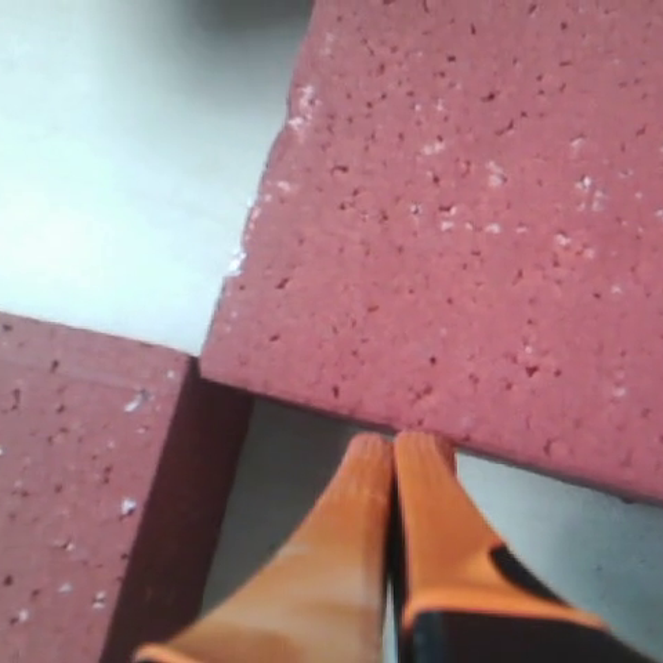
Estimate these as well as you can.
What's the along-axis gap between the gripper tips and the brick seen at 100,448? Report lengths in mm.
7 millimetres
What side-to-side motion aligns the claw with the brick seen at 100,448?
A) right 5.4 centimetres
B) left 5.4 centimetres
B
